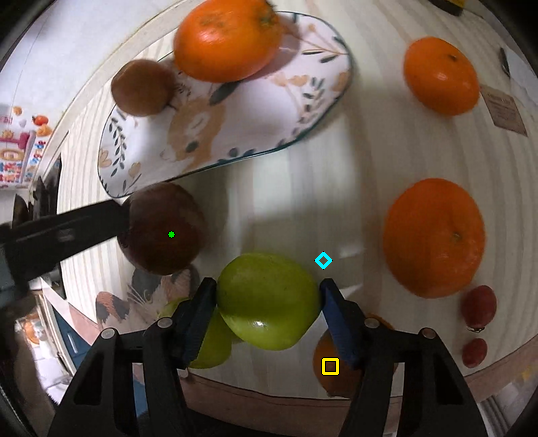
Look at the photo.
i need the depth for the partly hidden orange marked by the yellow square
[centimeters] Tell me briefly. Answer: Close to 8.5 cm.
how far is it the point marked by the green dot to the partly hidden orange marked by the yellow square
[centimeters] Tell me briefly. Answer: About 11.5 cm.
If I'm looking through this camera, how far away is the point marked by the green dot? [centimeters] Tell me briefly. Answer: It's about 11.3 cm away.
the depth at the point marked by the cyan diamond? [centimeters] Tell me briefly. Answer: Close to 13.0 cm.
